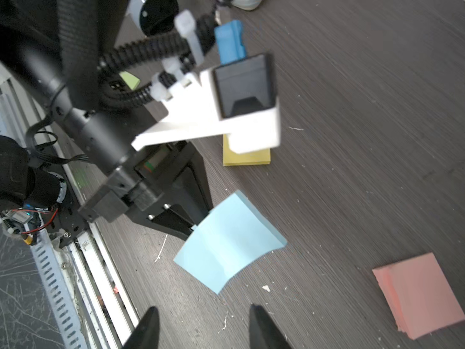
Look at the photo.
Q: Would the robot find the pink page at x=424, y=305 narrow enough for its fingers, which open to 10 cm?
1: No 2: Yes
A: 2: Yes
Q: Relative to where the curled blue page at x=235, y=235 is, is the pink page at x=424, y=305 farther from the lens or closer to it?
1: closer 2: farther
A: 2: farther
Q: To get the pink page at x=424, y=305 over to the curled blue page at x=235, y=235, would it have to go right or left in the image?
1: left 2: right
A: 1: left
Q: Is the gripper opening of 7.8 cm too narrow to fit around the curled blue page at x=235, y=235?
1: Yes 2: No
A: 2: No
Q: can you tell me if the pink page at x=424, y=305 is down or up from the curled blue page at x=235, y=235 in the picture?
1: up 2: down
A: 2: down
